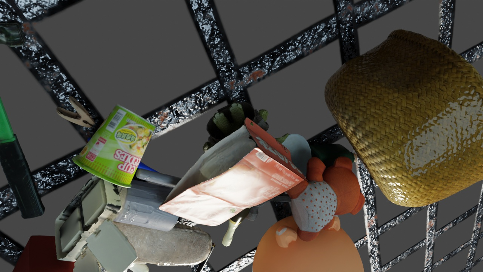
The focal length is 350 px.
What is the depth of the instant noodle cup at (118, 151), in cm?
55.0
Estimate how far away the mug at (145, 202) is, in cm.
63.7
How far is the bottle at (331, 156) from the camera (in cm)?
80.7
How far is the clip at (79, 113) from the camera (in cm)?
54.0
